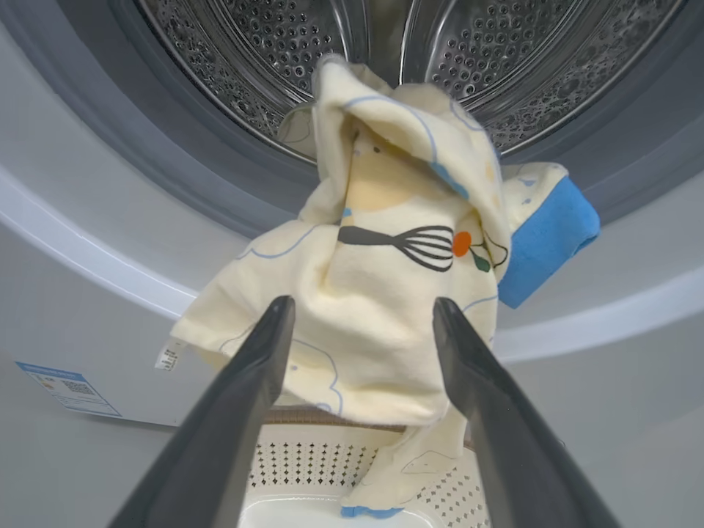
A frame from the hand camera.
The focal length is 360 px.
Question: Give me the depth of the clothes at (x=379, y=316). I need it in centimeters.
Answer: I'd say 14.8 centimetres.

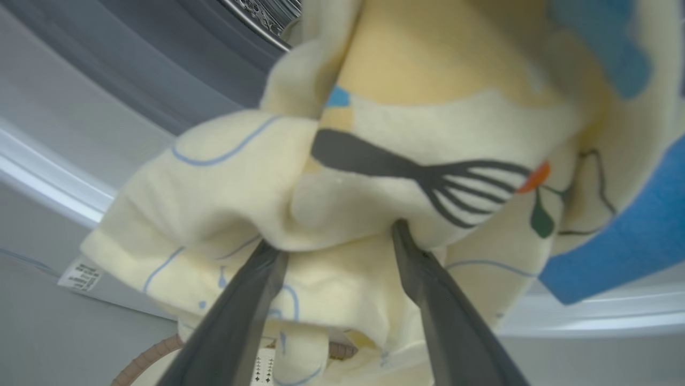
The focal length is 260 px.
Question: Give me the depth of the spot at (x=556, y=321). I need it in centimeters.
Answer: I'd say 13.5 centimetres.

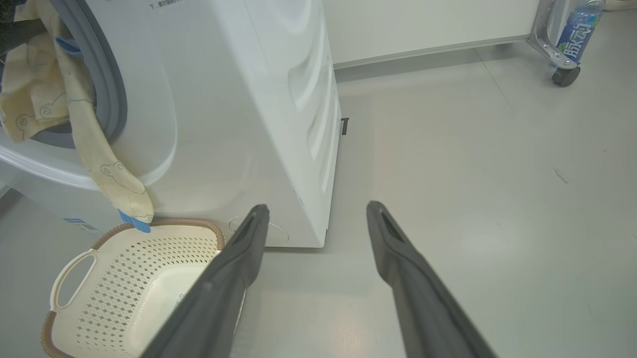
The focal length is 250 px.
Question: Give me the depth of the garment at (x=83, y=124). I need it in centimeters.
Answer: I'd say 28.9 centimetres.

